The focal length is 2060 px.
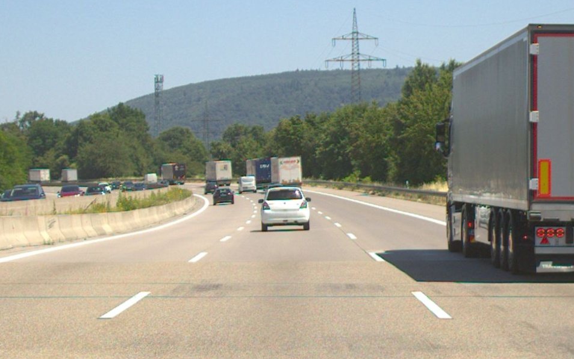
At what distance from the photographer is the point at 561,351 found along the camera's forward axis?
18490 mm

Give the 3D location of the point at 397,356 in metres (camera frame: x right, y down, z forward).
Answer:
(0.97, 1.54, 17.99)

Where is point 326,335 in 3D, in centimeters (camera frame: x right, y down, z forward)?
(38, 152, 2017)

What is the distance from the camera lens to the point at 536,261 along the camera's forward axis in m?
33.4

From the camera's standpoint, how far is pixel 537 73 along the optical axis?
32535 mm

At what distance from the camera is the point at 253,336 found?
20109 millimetres

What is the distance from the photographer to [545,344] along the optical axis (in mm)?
19321

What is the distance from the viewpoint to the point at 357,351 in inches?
724

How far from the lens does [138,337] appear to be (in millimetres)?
19926

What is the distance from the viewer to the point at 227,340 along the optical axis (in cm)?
1985

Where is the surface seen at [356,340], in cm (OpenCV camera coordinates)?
(67, 153, 1969)

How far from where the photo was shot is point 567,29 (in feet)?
99.6

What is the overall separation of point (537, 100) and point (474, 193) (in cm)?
1074
